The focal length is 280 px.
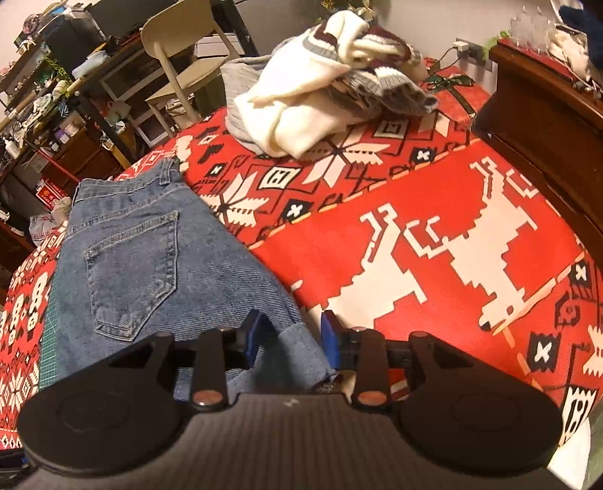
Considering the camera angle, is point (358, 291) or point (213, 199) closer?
point (358, 291)

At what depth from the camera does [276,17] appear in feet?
3.670

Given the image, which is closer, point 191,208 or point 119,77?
point 191,208

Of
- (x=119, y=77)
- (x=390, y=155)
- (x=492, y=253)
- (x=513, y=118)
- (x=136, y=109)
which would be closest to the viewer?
(x=492, y=253)

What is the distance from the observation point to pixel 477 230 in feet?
0.556

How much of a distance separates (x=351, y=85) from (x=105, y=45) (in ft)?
5.339

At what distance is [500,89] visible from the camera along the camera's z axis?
15.42 inches

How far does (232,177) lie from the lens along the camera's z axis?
0.986 feet

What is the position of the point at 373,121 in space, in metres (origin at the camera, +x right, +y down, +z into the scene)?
(0.089, -0.137, 0.270)

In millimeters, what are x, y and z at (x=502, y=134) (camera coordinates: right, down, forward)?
(492, -265, 471)

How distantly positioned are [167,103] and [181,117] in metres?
0.174

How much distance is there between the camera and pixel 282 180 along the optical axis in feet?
0.861

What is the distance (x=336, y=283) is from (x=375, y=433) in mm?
145

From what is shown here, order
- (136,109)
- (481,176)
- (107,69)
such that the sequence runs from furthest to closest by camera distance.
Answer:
(136,109) > (107,69) > (481,176)

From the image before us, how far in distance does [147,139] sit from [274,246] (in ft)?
6.305

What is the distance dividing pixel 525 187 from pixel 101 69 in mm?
1719

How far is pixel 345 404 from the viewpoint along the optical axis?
55mm

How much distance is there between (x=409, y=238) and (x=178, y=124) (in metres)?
1.711

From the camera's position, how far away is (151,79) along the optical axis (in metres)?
1.402

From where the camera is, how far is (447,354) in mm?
73

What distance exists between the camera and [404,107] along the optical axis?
0.745ft

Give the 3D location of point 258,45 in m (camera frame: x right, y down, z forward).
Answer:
(-0.174, -1.103, 1.222)
